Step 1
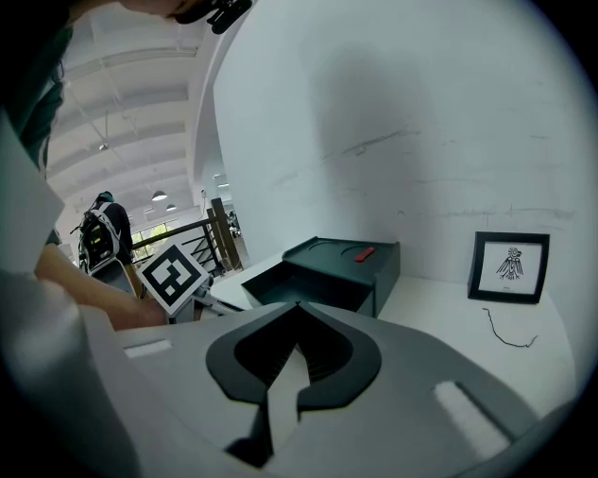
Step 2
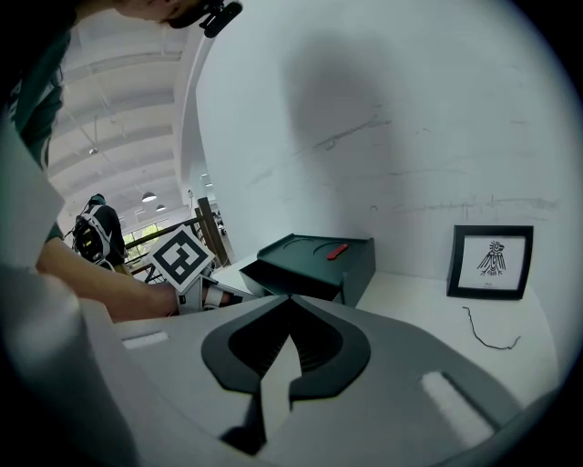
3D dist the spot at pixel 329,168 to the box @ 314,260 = 19 centimetres.
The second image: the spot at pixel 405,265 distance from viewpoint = 22 centimetres.
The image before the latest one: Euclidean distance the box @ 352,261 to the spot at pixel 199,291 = 25 centimetres.
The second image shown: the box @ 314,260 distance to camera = 26 centimetres.
